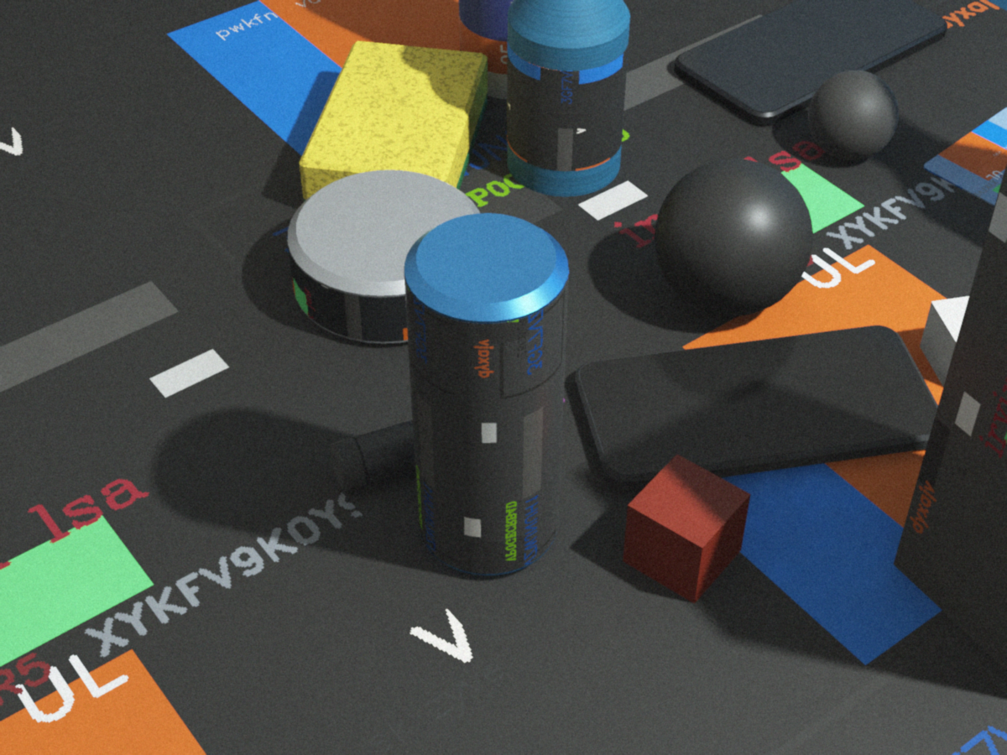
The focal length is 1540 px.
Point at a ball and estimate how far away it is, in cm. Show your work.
Location: (733, 236)
Endpoints: (654, 237), (812, 237)
Size in pixels = 812 - 654 = 158 px
Actual size: about 6.5 cm
Depth = focal length * actual size / size in pixels = 1540 * 6.5 / 158 = 63.4 cm
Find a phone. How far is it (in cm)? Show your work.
Location: (756, 404)
Endpoints: (587, 428), (926, 385)
Size in pixels = sqrt((926 - 587)^2 + (428 - 385)^2) = 342 px
Actual size: about 14.2 cm
Depth = focal length * actual size / size in pixels = 1540 * 14.2 / 342 = 63.9 cm
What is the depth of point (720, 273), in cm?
63.2
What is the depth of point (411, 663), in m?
0.542
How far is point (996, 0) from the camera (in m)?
1.194
